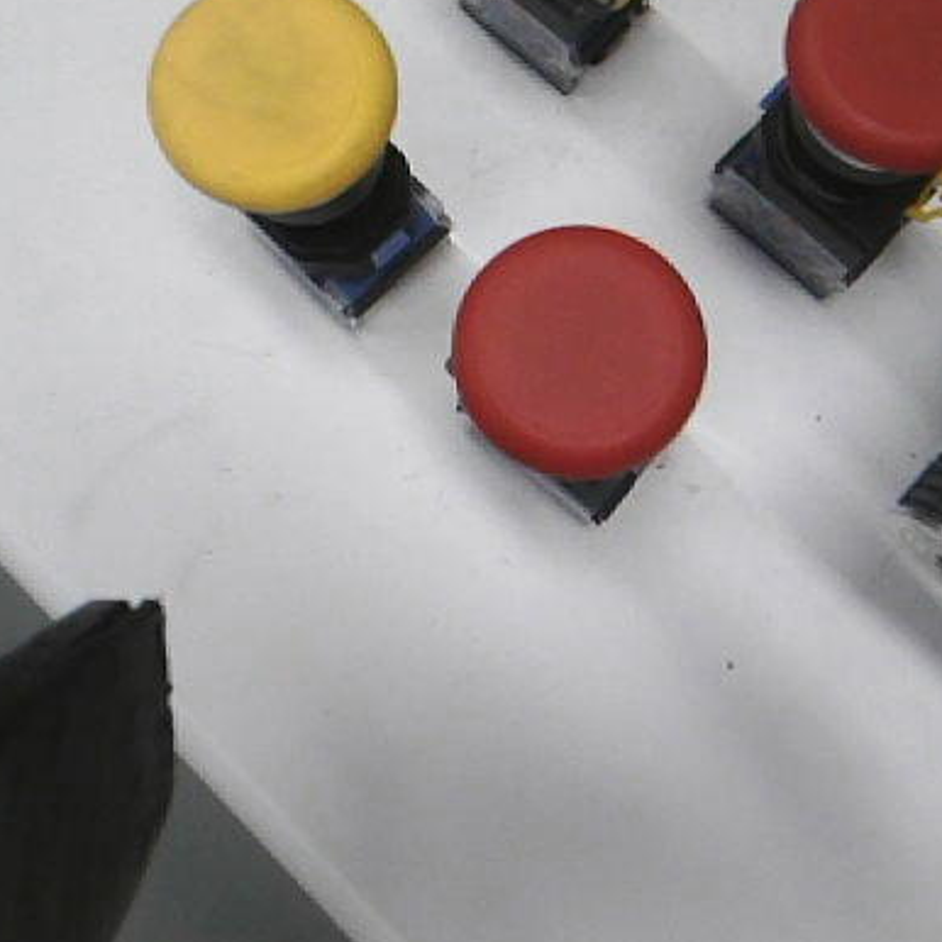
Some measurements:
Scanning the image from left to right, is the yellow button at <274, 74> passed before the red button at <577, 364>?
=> yes
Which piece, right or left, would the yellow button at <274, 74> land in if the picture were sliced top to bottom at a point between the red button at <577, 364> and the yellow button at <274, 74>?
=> left
